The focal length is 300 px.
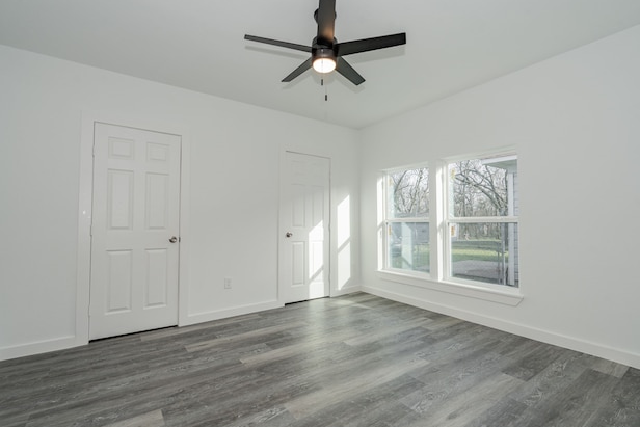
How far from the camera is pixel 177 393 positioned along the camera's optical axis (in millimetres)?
2036

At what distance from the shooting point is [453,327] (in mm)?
3284

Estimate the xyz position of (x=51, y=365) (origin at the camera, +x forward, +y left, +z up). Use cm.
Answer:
(243, 220, -124)

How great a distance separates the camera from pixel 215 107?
3.66 m

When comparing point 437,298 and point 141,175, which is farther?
point 437,298

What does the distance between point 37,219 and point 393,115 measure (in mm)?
4243

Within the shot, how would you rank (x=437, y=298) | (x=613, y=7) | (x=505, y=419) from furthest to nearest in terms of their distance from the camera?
(x=437, y=298), (x=613, y=7), (x=505, y=419)

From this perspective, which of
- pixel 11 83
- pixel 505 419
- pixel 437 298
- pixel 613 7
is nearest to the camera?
pixel 505 419

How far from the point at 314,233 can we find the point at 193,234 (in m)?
1.71

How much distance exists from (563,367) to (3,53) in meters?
5.36

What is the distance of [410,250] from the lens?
14.5ft

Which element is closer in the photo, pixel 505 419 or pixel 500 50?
pixel 505 419

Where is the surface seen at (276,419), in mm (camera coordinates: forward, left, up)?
(1769, 256, -1214)

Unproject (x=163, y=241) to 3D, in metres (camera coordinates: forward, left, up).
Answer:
(3.29, 1.72, -0.31)

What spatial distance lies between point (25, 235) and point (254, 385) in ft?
7.91

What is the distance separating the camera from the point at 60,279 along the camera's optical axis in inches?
108

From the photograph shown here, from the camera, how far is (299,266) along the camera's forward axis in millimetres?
4311

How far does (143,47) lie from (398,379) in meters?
3.46

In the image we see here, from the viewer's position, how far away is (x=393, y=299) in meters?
4.40

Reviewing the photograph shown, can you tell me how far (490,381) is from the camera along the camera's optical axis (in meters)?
2.20

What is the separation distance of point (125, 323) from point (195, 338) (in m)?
0.76

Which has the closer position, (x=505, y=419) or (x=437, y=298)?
(x=505, y=419)

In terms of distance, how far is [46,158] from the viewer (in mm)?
2725
